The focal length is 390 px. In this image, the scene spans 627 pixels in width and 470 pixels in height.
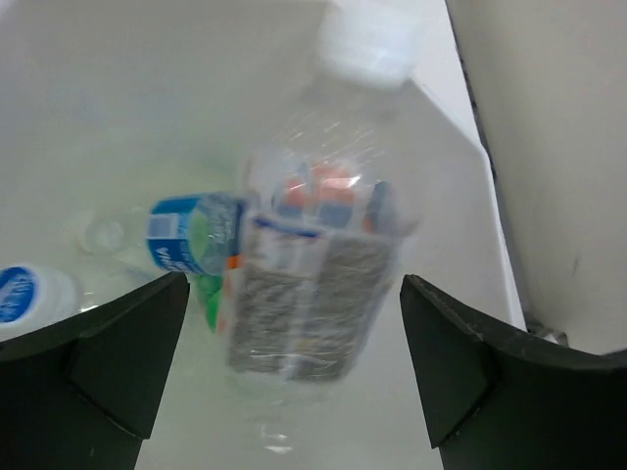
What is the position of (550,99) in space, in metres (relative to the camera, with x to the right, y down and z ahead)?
(0.354, -0.202, 0.552)

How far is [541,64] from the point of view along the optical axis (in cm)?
54.3

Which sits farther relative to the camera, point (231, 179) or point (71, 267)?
point (231, 179)

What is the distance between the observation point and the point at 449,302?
112mm

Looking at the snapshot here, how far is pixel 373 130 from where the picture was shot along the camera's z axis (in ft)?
1.587

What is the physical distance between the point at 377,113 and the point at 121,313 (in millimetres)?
449

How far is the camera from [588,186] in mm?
555

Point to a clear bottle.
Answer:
(313, 264)

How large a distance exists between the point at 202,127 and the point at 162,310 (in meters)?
0.298

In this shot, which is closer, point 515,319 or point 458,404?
point 458,404

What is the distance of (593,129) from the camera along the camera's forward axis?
52.2cm

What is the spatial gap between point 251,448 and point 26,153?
1.162 feet

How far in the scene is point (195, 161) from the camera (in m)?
0.381

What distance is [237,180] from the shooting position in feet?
1.314

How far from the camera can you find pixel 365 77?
18.87 inches

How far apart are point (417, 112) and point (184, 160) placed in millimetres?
320

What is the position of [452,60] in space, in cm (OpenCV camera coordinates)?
(21.3, -26.1, 55.8)

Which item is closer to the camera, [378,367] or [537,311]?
[378,367]

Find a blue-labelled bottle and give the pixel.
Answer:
(181, 235)
